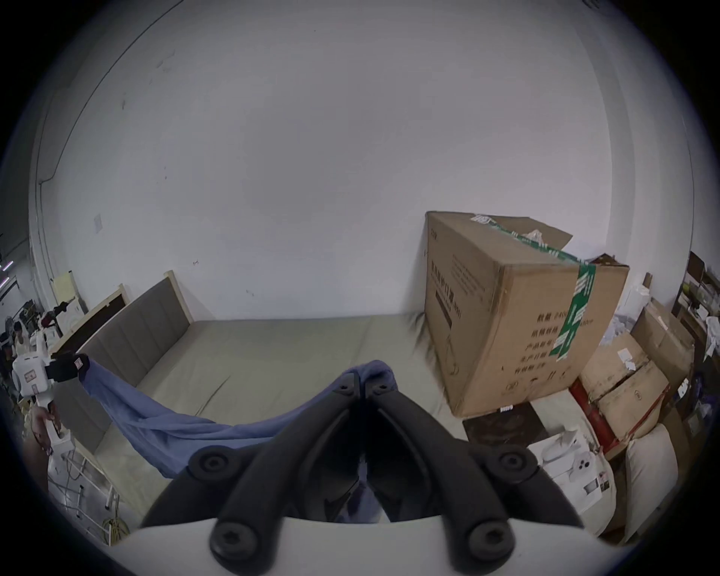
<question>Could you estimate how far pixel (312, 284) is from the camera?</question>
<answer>about 104.6 centimeters</answer>
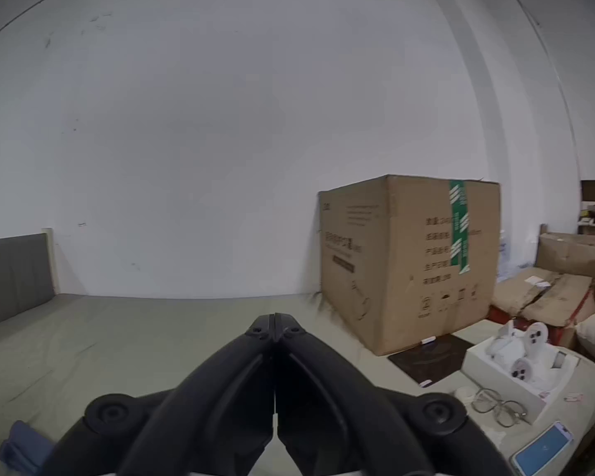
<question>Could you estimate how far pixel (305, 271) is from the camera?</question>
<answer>about 117.9 centimeters</answer>
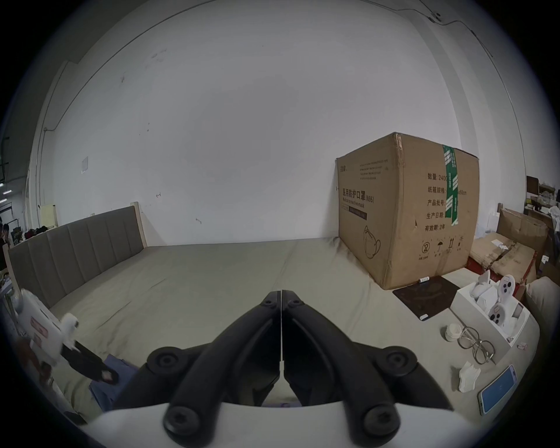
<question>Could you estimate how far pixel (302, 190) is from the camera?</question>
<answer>about 99.7 centimeters</answer>
